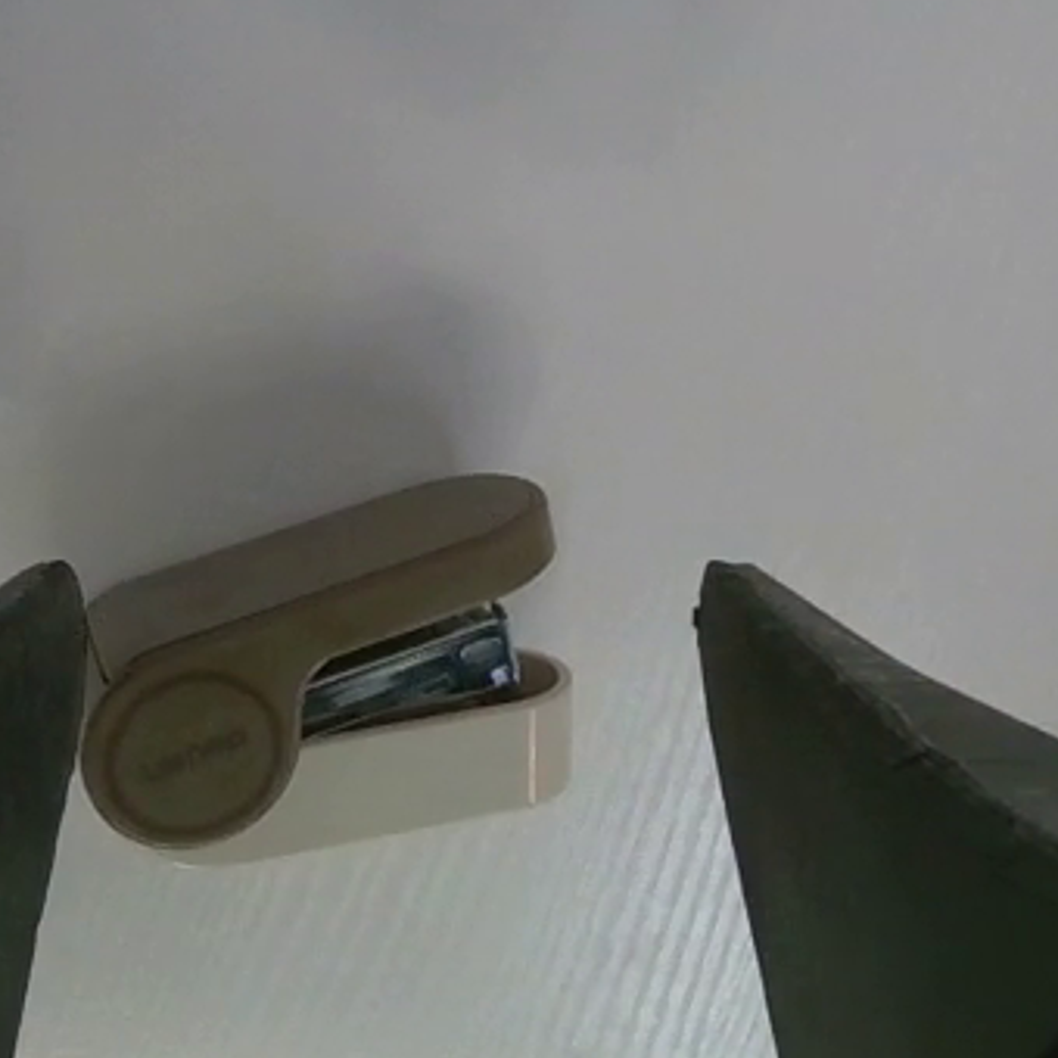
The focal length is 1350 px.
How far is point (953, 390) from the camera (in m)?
0.212
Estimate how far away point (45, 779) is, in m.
0.129
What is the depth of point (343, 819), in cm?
16.9
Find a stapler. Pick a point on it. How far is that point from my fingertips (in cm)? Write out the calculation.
Where the fingertips would meet: at (390, 591), depth ~ 14.9 cm
Stapler: at (328, 711), depth ~ 16.5 cm
Ahead = object depth - fingertip depth = 16.5 - 14.9 = 1.6 cm
Right of the fingertips ~ -0.8 cm
Down from the fingertips ~ 1.7 cm
Straight-line distance = sqrt(ahead**2 + right**2 + down**2) = sqrt(1.6**2 + (-0.8)**2 + 1.7**2) = 2.5 cm
